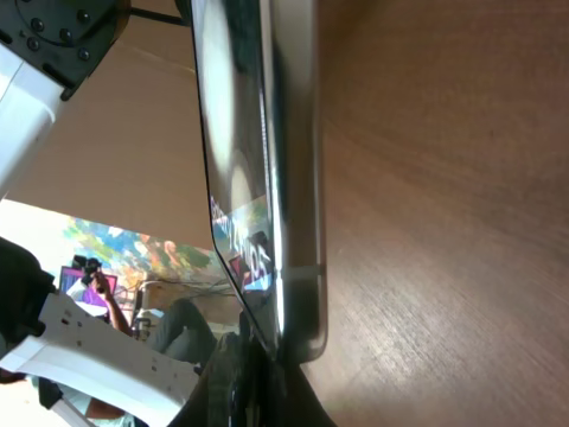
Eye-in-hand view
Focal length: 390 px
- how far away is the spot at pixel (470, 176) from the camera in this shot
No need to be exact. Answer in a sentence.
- The z-distance from the camera to the spot at pixel (470, 176) is 36 centimeters.
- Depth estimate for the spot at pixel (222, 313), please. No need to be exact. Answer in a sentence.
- From the viewpoint of this photo, the spot at pixel (222, 313) is 254 centimeters away.
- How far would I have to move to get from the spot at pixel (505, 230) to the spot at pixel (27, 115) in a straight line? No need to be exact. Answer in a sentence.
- A straight line from the spot at pixel (505, 230) to the spot at pixel (27, 115) would be 35 centimeters long.
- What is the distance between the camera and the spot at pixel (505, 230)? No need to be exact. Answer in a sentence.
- Along the camera's viewing axis, the spot at pixel (505, 230) is 31 centimeters out.
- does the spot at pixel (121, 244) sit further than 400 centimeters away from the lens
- no
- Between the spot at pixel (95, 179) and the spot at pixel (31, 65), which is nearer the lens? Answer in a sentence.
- Of the spot at pixel (31, 65) and the spot at pixel (95, 179), the lower depth value goes to the spot at pixel (31, 65).
